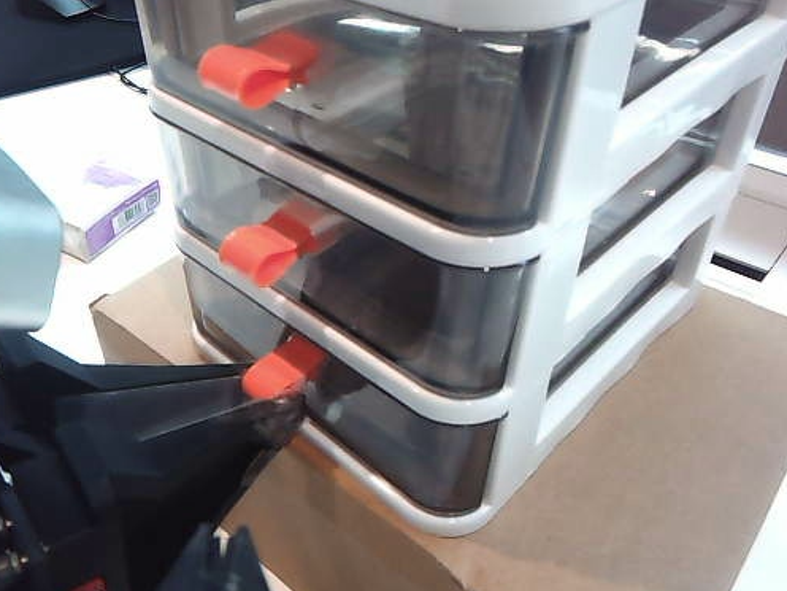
<question>For the next grasp on the drawer at x=522, y=216, shift left or shift right?</question>
<answer>From the hand's current position, the drawer at x=522, y=216 is to the right.</answer>
<question>Range to the drawer at x=522, y=216? Report lengths in meters.</question>
<answer>The drawer at x=522, y=216 appears at a camera distance of 0.143 m.</answer>
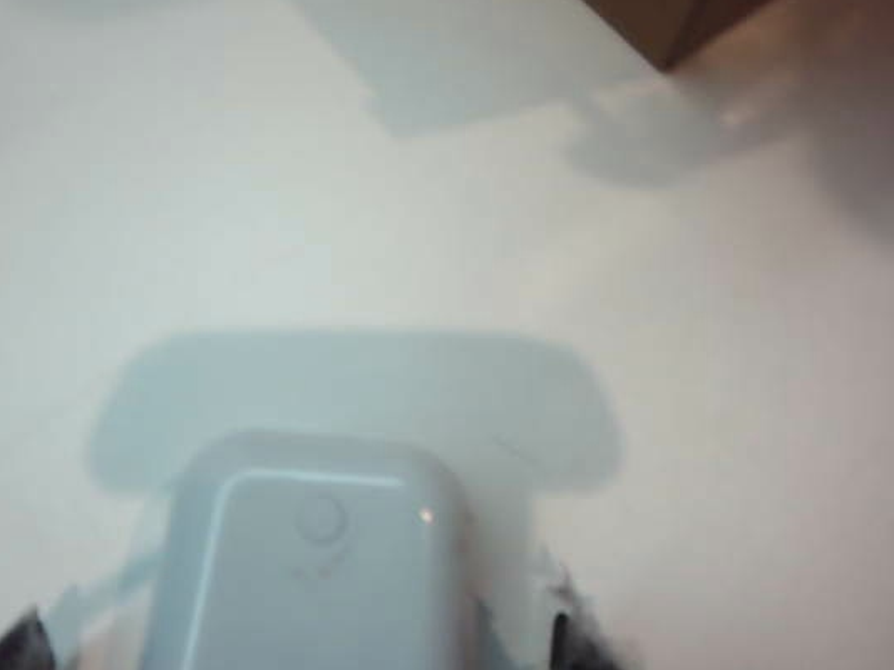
<question>Range to the white earphone case at x=307, y=608? Report lengths in meters.</question>
<answer>The white earphone case at x=307, y=608 appears at a camera distance of 0.096 m.</answer>
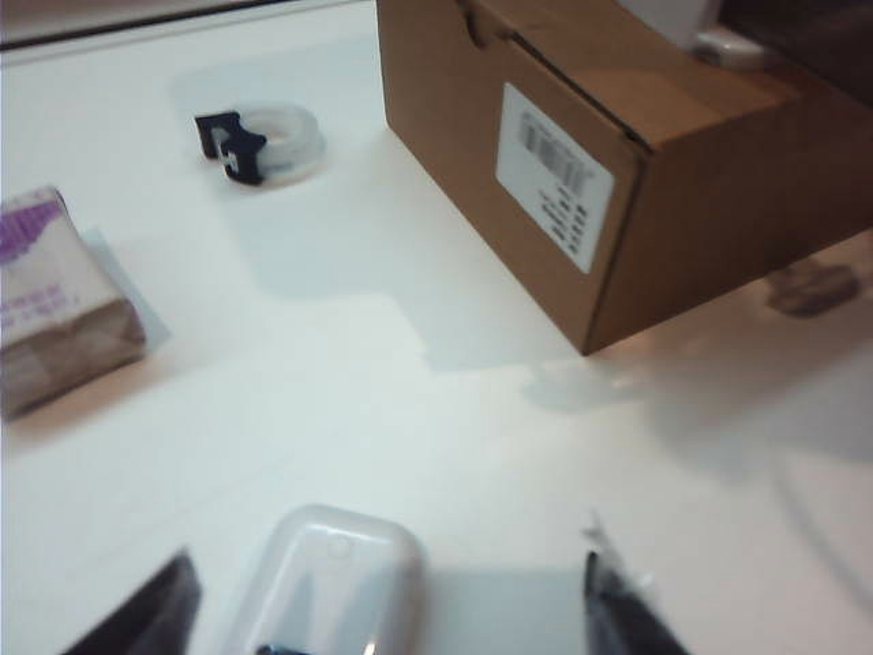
<question>Range to the earphone case at x=329, y=588? Report lengths in meters.</question>
<answer>The earphone case at x=329, y=588 appears at a camera distance of 0.157 m.</answer>
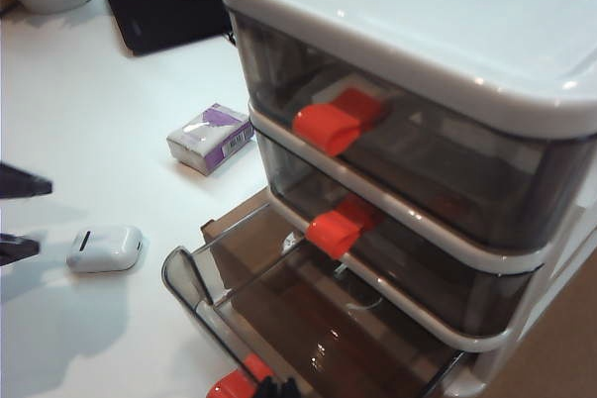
<question>Range to the drawer at x=446, y=134? Report lengths in meters.</question>
<answer>The drawer at x=446, y=134 appears at a camera distance of 0.117 m.</answer>
